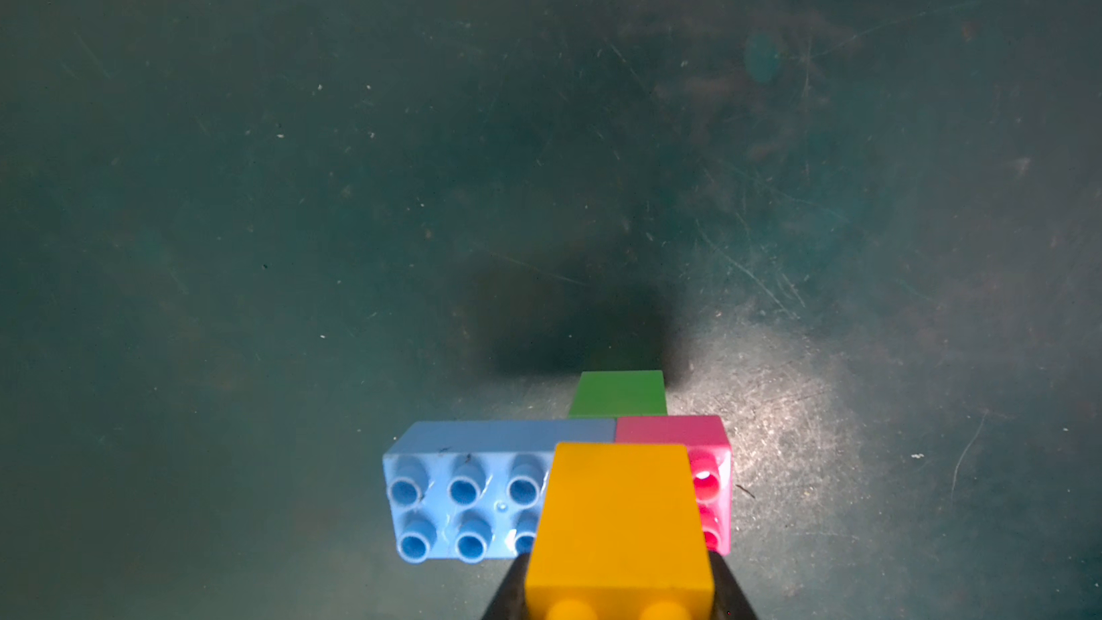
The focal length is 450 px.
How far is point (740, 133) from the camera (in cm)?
15.8
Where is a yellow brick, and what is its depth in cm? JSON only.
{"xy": [620, 573], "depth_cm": 7.8}
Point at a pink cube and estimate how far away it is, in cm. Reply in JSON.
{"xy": [696, 430], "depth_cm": 12.5}
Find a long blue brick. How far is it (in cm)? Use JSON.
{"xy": [468, 473], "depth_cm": 12.1}
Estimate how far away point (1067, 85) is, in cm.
14.8
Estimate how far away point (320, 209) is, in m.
0.175
